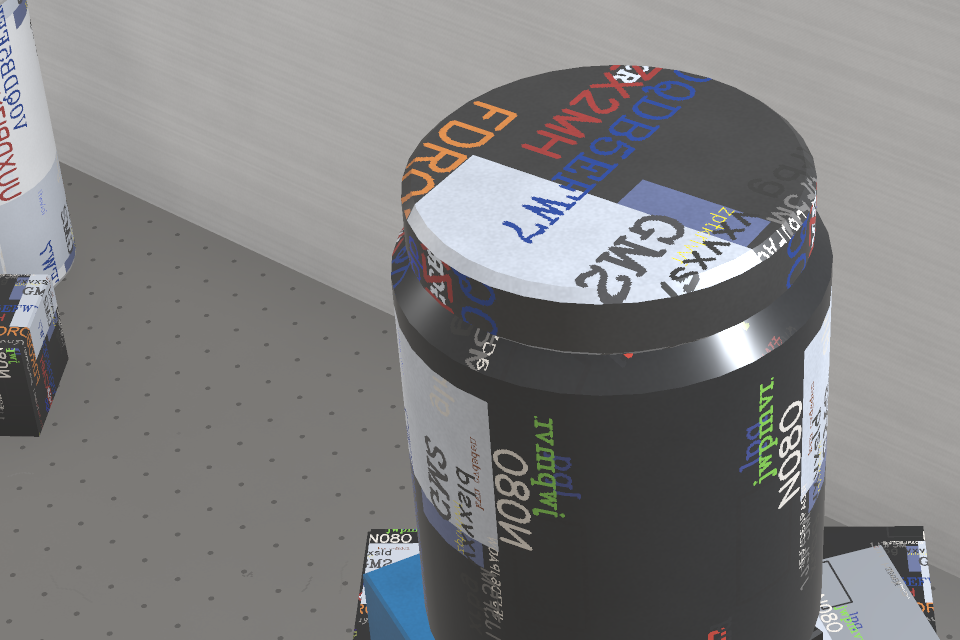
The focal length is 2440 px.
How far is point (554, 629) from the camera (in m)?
0.477
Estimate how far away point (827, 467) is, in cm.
73.7
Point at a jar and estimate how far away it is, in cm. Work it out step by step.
Position in the image: (615, 362)
Edges: (399, 352), (829, 352)
Apparent size = 829 - 399 = 430 px
Real size ≈ 8.2 cm
Depth = focal length * real size / apparent size = 2440 * 8.2 / 430 = 46.5 cm
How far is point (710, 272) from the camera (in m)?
0.432
